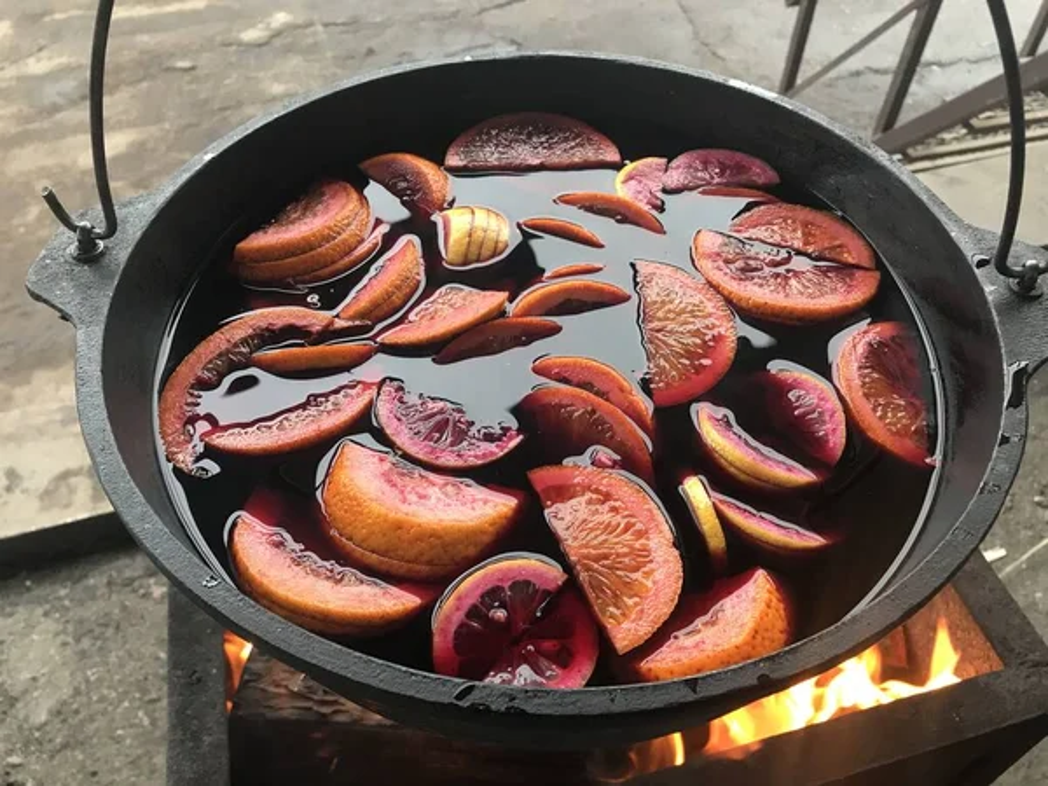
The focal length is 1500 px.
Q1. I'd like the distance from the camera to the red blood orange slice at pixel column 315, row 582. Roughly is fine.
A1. About 56 cm from the camera.

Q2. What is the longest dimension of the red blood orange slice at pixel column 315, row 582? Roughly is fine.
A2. It's 7 cm long.

